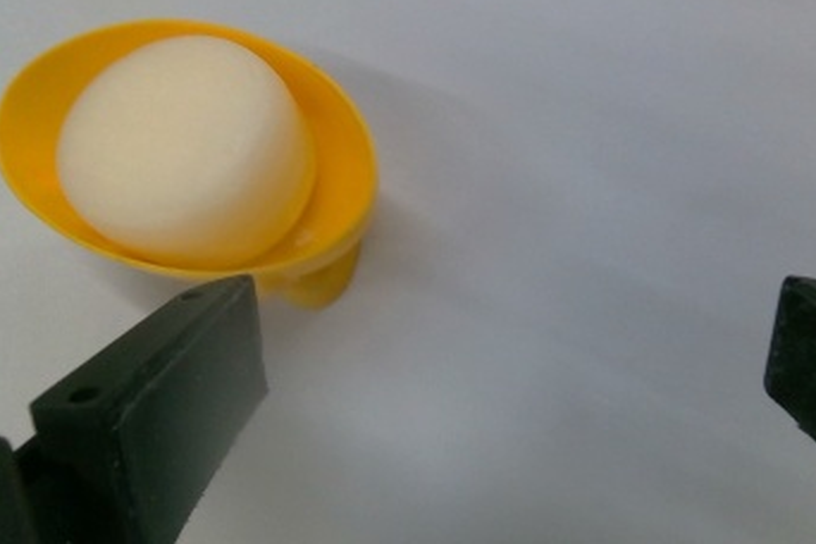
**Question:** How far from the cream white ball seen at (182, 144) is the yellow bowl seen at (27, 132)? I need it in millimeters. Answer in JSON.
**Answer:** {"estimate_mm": 63}

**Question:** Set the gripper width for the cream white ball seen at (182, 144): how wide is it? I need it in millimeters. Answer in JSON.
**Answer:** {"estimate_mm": 67}

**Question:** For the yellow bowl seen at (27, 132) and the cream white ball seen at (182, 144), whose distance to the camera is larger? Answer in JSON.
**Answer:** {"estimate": "yellow bowl"}

